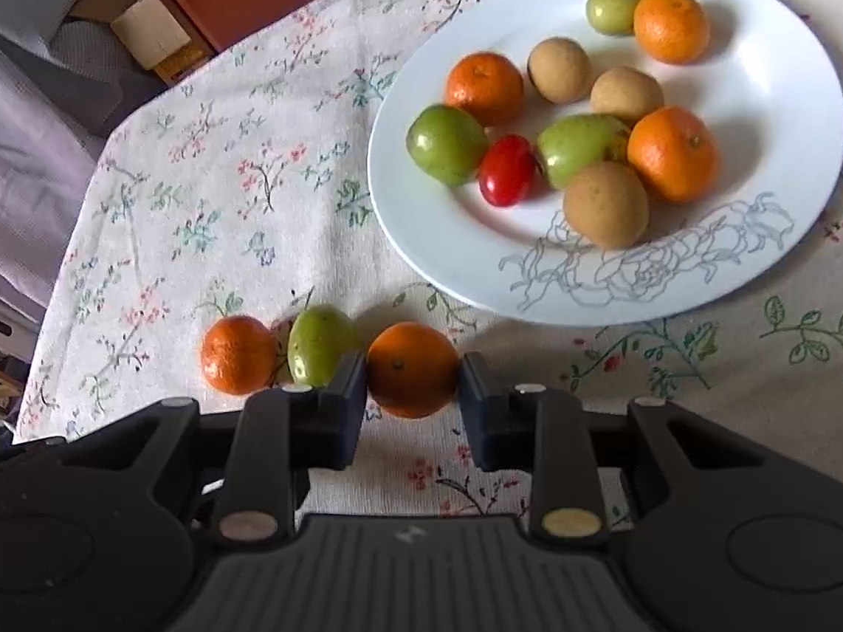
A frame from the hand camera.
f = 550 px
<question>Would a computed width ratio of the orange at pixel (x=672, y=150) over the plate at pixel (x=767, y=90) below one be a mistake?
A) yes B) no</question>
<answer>B</answer>
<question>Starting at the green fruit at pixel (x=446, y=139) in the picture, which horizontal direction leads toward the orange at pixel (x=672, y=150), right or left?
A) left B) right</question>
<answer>B</answer>
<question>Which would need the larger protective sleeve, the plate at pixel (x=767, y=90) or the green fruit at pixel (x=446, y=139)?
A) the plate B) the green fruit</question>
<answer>A</answer>
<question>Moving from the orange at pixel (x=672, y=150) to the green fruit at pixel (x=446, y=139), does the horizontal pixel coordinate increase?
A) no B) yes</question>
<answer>A</answer>
